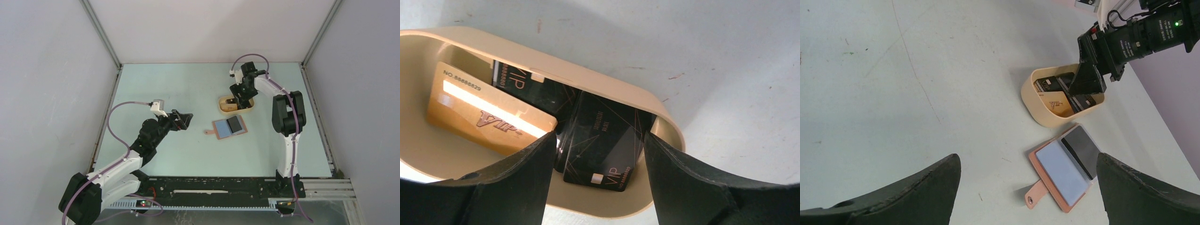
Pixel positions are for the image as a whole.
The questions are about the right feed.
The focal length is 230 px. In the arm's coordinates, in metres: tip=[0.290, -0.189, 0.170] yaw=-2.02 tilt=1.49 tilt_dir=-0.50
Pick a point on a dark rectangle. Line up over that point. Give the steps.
Dark rectangle: pixel (1081, 149)
Spot straight below the gripper: (955, 215)
Offset right in the image ≈ 0.190 m
Offset up in the image ≈ 0.129 m
Image right, in the arm's axes = (cos(yaw), sin(yaw)) = (cos(-2.02), sin(-2.02)) = (-0.434, -0.901)
Image up, in the arm's axes = (-sin(yaw), cos(yaw)) = (0.901, -0.434)
Move = offset right · image right + offset up · image up = 0.190 · (-0.434, -0.901) + 0.129 · (0.901, -0.434) = (0.034, -0.227) m
Target = tip + move = (0.290, -0.189) + (0.034, -0.227) = (0.324, -0.416) m
Distance to move = √(0.034² + (-0.227)²) = 0.230 m
Lined up to begin with (within 0.02 m)? 0.230 ≥ 0.02, so no
